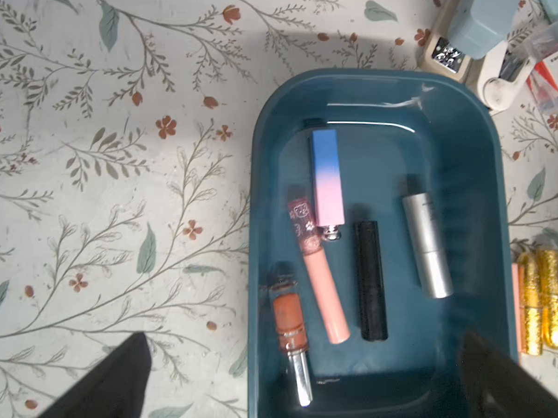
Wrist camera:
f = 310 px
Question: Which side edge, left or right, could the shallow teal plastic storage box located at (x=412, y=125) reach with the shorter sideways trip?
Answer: right

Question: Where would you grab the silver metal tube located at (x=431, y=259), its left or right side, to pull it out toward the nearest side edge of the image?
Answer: right

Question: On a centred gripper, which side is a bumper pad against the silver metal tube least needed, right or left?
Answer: left

